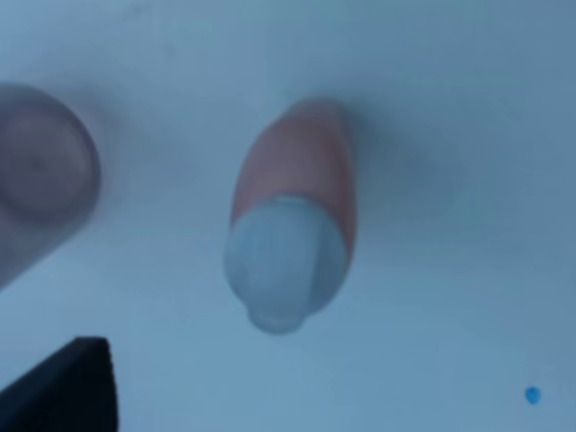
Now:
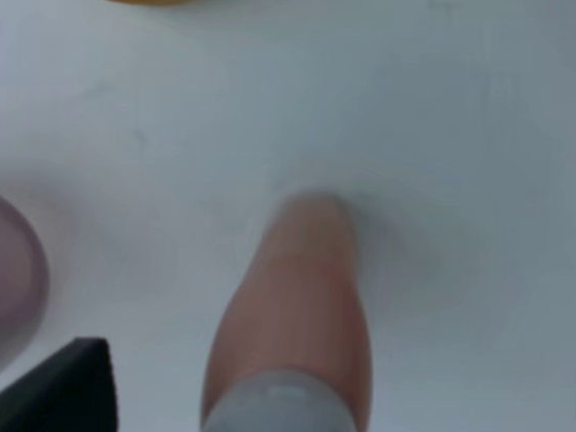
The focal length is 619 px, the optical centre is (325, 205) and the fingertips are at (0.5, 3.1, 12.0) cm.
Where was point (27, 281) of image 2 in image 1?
[82, 172]
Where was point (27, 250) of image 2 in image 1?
[82, 146]
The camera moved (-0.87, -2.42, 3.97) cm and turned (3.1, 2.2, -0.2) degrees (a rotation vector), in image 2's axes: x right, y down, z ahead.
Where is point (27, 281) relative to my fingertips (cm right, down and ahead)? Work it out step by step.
Same point in image 1: (82, 172)
Lens distortion: small
With the camera's turn undone = (82, 172) rotated by (-3.1, -2.2, 0.2) degrees = (55, 204)
Shift in y = 204 - 281 = -77 px
Pixels from centre = 204 - 205 = -1 px
Depth = (focal length * move down - pixels from centre * move ahead) / shift = (619 * (-2.42) - (-1) * 3.97) / (-77) = (-1497.98 - (-3.97)) / (-77) = -1494.01 / (-77) = 19.4 cm
Right of the camera = (x - centre x) * depth / focal length = (27 - 325) * 19.4 / 619 = -9.3 cm
Down from the camera = (y - centre y) * depth / focal length = (281 - 205) * 19.4 / 619 = 2.4 cm
From the fingertips = (right, down, depth) - fingertips = (-9.3, 2.4, 19.4) - (0.5, 3.1, 12.0) = (-9.8, -0.7, 7.4) cm
Between the fingers? no
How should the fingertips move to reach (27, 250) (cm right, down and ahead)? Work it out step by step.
Same point in image 1: (82, 146)
Lens distortion: small
With the camera's turn undone = (82, 146) rotated by (-3.1, -2.2, 0.2) degrees = (55, 178)
Shift in y = 178 - 250 = -72 px
Pixels from centre = 178 - 205 = -27 px
Depth = (focal length * move down - pixels from centre * move ahead) / shift = (619 * (-2.42) - (-27) * 3.97) / (-72) = (-1497.98 - (-107.19)) / (-72) = -1390.79 / (-72) = 19.3 cm
Right of the camera = (x - centre x) * depth / focal length = (27 - 325) * 19.3 / 619 = -9.3 cm
Down from the camera = (y - centre y) * depth / focal length = (250 - 205) * 19.3 / 619 = 1.4 cm
From the fingertips = (right, down, depth) - fingertips = (-9.3, 1.4, 19.3) - (0.5, 3.1, 12.0) = (-9.8, -1.7, 7.3) cm
Between the fingers? no
